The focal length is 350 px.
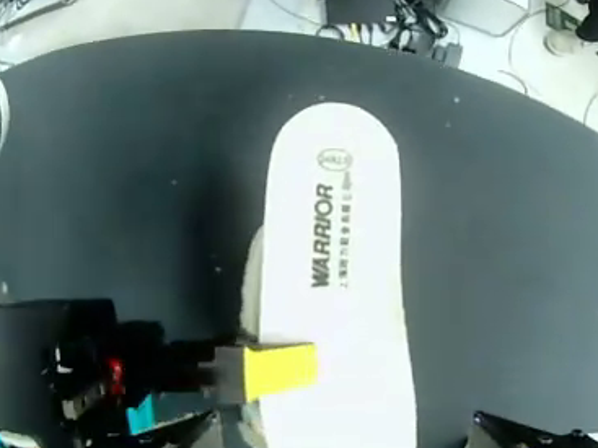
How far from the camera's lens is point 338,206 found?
0.168 m

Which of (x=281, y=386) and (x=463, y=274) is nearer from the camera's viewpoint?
(x=281, y=386)

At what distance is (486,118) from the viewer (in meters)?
0.286

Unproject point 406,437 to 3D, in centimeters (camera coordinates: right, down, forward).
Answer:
(5.8, 11.6, 15.6)

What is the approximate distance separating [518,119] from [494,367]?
0.262 meters

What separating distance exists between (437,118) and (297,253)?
21.3cm

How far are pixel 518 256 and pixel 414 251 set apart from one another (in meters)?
0.111

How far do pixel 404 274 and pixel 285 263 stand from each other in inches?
6.94

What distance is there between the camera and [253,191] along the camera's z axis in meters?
0.313

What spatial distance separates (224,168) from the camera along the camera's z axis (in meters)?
0.314

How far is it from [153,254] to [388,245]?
0.823ft

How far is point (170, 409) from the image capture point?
0.340m

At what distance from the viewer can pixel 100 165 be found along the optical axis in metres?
0.329

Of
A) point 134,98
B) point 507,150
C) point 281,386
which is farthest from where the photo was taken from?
point 134,98

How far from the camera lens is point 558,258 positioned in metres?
0.284

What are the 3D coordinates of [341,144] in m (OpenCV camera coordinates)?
(0.020, -0.041, 0.170)

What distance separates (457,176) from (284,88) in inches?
6.98

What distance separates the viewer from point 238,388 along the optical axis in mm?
132

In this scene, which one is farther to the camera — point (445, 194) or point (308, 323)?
point (445, 194)

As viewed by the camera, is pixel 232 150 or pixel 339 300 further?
pixel 232 150

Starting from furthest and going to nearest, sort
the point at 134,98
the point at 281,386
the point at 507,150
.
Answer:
1. the point at 134,98
2. the point at 507,150
3. the point at 281,386

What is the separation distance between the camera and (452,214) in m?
0.296

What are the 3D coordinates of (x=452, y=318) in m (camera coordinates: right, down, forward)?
(0.148, 0.088, 0.300)
